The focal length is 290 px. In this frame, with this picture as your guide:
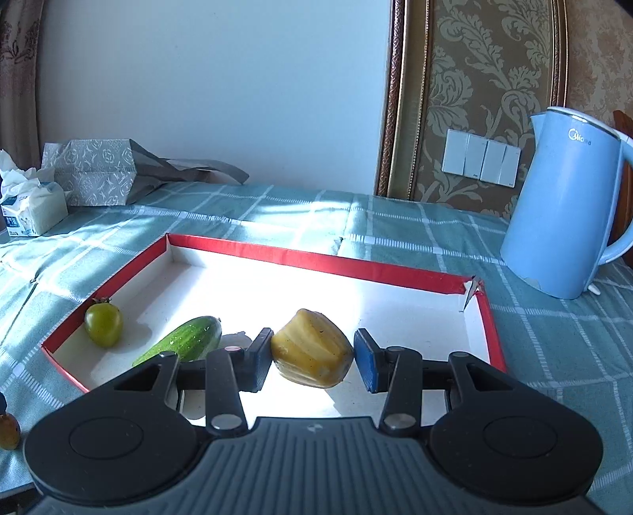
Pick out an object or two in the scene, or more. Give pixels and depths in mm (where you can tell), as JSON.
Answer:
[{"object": "blue kettle", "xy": [570, 206]}, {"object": "grey gift bag", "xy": [95, 172], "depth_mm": 422}, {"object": "green tomato", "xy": [104, 324], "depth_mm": 182}, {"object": "small brown fruit", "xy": [8, 430]}, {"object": "tissue pack", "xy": [32, 206]}, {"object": "red tray", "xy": [317, 260], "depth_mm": 271}]

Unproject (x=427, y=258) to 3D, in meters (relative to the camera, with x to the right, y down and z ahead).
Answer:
(0.139, -0.007, 0.345)

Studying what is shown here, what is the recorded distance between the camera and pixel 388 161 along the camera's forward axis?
0.54 metres

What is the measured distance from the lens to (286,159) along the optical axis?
24.93 inches

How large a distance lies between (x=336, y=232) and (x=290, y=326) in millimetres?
273

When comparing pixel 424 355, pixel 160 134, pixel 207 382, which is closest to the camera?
pixel 207 382

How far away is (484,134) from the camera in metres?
0.48

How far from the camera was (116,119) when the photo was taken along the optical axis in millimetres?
654

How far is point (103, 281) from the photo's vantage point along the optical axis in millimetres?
267

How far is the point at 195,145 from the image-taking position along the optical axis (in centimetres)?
65.8

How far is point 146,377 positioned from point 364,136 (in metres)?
0.59

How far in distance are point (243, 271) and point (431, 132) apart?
1.503 ft

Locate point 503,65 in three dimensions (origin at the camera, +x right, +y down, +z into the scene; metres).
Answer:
(0.379, -0.395, 0.401)

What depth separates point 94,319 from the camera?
0.589 feet

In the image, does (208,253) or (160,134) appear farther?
(160,134)

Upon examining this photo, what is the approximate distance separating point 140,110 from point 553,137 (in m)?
0.90

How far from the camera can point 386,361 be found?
3.71 inches

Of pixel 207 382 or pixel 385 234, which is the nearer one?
pixel 207 382
